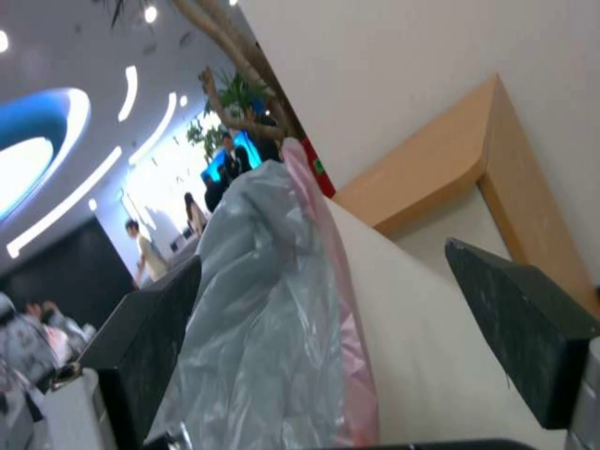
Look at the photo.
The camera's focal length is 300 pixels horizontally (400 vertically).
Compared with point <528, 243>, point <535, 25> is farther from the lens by 7 inches.
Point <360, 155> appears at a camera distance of 32 inches.
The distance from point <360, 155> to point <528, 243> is 19 inches.
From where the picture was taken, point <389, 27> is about 26 inches away.
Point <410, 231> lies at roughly 16 inches from the camera.
